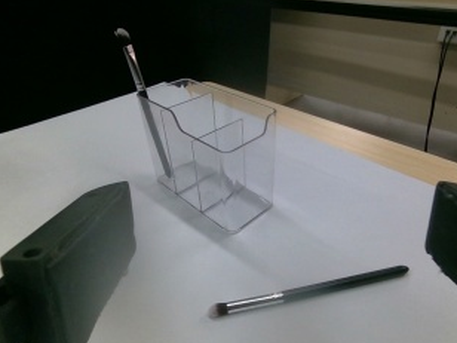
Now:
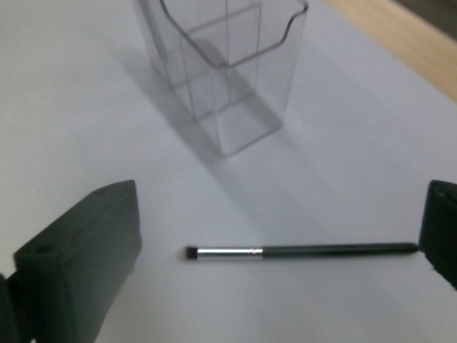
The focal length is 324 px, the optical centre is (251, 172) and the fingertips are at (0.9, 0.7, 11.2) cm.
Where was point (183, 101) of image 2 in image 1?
[190, 201]
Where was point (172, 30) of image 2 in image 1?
[186, 138]
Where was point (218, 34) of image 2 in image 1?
[212, 140]
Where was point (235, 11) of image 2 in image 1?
[222, 126]
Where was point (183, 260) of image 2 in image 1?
[214, 318]
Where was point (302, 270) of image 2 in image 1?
[320, 304]
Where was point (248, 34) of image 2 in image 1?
[234, 137]
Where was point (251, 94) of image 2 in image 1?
[242, 188]
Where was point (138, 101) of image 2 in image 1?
[151, 208]
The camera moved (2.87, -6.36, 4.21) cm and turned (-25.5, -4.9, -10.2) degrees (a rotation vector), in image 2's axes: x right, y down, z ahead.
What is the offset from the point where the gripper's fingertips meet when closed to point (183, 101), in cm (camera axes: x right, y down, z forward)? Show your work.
In image 1: (190, 201)
Lens distortion: small
With the camera's turn undone = (190, 201) rotated by (25.5, 4.9, 10.2) degrees = (225, 43)
Shift in y = 43 - 101 = -58 px
Pixels from centre = 43 - 172 = -129 px
Depth = (focal length * move down - pixels from centre * move ahead) / shift = (324 * (-6.36) - (-129) * 4.21) / (-58) = (-2060.64 - (-543.09)) / (-58) = -1517.55 / (-58) = 26.2 cm
Right of the camera = (x - centre x) * depth / focal length = (183 - 251) * 26.2 / 324 = -5.5 cm
Down from the camera = (y - centre y) * depth / focal length = (101 - 172) * 26.2 / 324 = -5.7 cm
From the fingertips = (right, down, depth) - fingertips = (-5.5, -5.7, 26.2) - (0.9, 0.7, 11.2) = (-6.4, -6.4, 15.0) cm
Between the fingers? no
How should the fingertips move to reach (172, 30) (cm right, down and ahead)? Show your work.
In image 1: (186, 138)
Lens distortion: small
With the camera's turn undone = (186, 138) rotated by (25.5, 4.9, 10.2) degrees = (229, -35)
Shift in y = -35 - 30 = -65 px
Pixels from centre = -35 - 172 = -207 px
Depth = (focal length * move down - pixels from centre * move ahead) / shift = (324 * (-6.36) - (-207) * 4.21) / (-65) = (-2060.64 - (-871.47)) / (-65) = -1189.17 / (-65) = 18.3 cm
Right of the camera = (x - centre x) * depth / focal length = (172 - 251) * 18.3 / 324 = -4.5 cm
Down from the camera = (y - centre y) * depth / focal length = (30 - 172) * 18.3 / 324 = -8.0 cm
From the fingertips = (right, down, depth) - fingertips = (-4.5, -8.0, 18.3) - (0.9, 0.7, 11.2) = (-5.4, -8.7, 7.1) cm
Between the fingers? no
